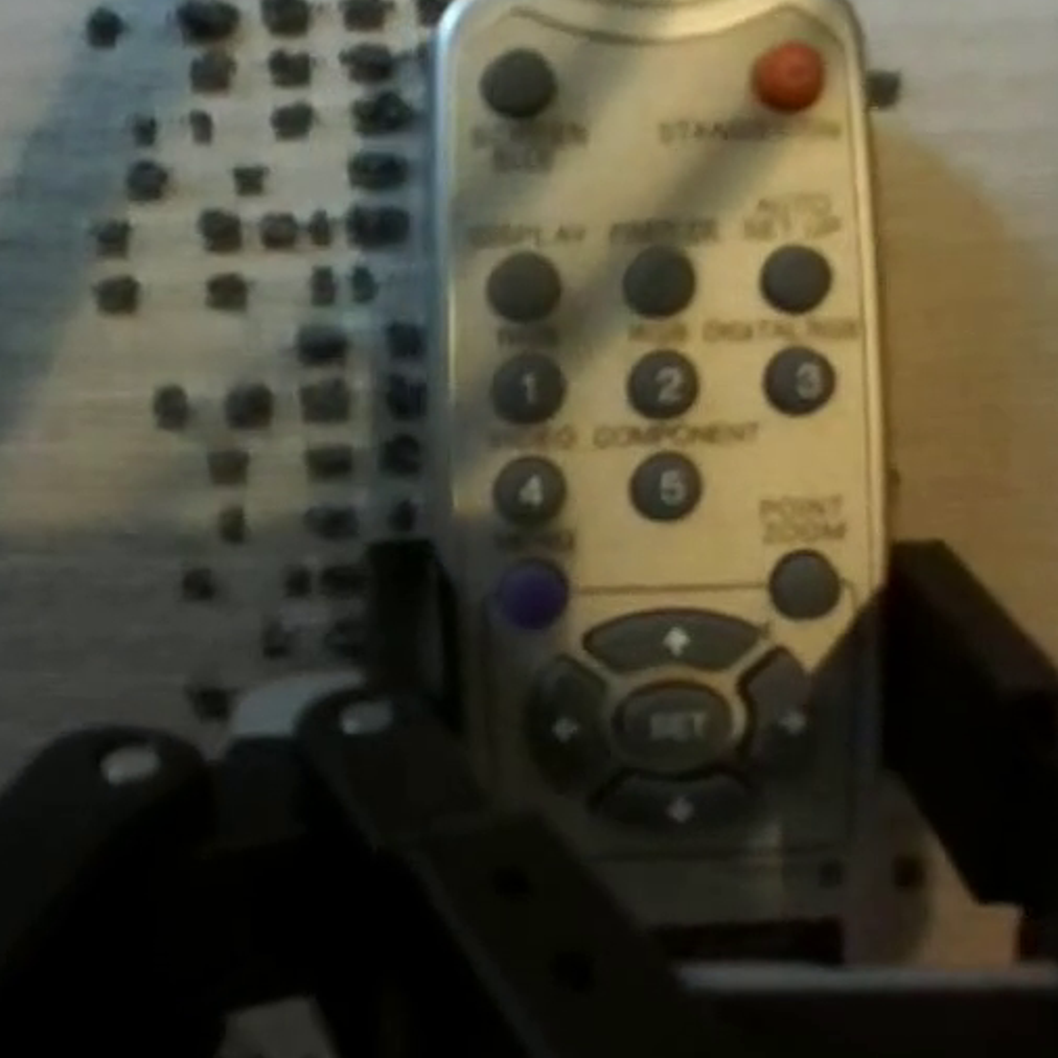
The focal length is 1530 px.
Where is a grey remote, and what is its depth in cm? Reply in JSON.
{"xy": [659, 421], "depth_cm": 15.4}
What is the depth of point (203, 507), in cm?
17.4
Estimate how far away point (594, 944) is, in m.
0.091
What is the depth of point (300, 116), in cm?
17.6
